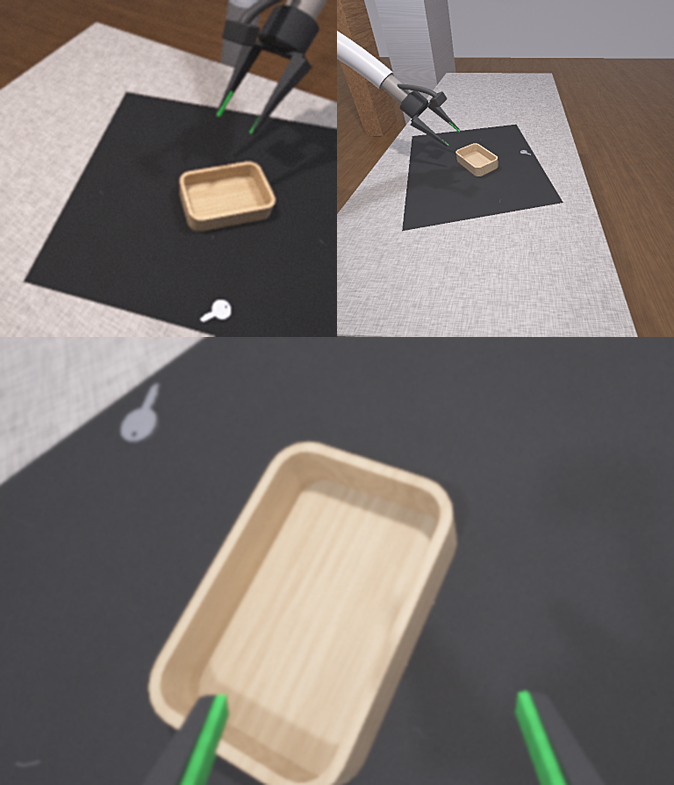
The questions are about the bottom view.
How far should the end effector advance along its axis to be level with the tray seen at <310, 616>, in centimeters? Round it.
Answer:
11 centimeters from the fingertips.
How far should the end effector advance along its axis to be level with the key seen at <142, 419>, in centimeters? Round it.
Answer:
21 centimeters from the fingertips.
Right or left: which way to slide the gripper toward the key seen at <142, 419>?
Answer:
The key seen at <142, 419>? left.
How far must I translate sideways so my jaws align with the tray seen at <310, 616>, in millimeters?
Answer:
Around 28 millimeters to the left.
